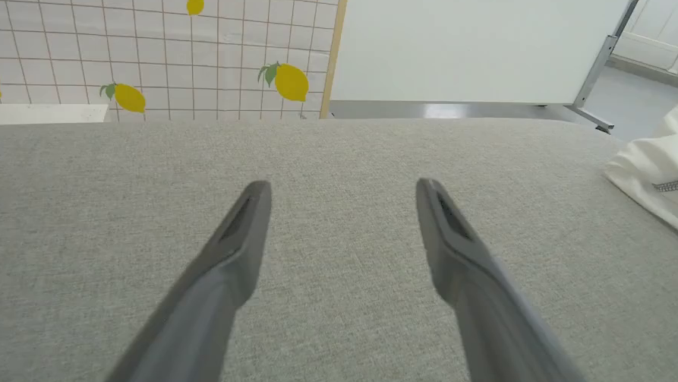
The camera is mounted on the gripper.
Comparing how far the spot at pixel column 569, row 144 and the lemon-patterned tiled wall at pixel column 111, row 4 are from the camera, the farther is the lemon-patterned tiled wall at pixel column 111, row 4.
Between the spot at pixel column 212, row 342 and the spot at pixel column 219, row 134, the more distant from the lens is the spot at pixel column 219, row 134.
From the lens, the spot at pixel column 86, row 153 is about 25.0cm away.
